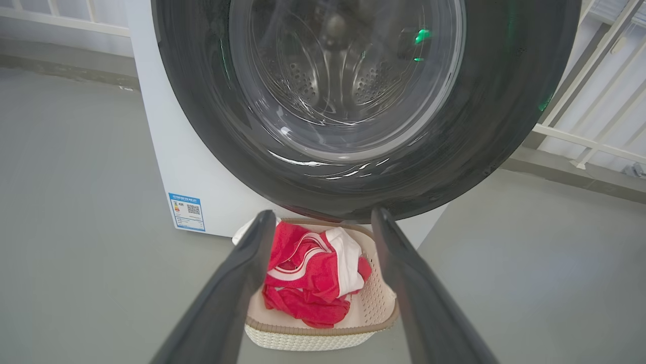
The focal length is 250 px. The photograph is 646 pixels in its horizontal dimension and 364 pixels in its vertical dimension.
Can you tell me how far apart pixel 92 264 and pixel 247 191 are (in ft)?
1.240

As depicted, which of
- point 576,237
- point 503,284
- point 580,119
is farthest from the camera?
point 580,119

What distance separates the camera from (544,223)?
2.942 ft

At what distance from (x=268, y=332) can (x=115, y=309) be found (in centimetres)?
33.4

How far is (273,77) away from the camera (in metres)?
0.393

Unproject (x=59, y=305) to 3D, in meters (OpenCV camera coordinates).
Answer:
(-0.494, 0.250, 0.430)

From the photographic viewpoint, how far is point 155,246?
56.7 cm

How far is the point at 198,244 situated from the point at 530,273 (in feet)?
3.025

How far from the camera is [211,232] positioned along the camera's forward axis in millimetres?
590

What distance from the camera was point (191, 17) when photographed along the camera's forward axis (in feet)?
1.000

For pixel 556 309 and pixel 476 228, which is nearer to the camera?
pixel 556 309

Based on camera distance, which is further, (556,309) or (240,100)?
(556,309)

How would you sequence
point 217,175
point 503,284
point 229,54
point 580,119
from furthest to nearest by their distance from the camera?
1. point 580,119
2. point 503,284
3. point 217,175
4. point 229,54

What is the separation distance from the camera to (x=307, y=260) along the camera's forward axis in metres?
0.450

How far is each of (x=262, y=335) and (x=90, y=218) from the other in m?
0.556

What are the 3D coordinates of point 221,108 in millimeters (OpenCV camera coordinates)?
(-151, -98, 369)

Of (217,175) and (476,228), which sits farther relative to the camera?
(476,228)

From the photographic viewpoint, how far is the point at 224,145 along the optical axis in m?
0.395

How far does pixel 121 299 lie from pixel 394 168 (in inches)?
22.68

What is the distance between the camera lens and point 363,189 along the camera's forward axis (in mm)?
427

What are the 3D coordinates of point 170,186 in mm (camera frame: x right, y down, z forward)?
(-313, 27, 505)

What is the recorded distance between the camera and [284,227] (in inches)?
18.28

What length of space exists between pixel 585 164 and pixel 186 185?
1753 millimetres
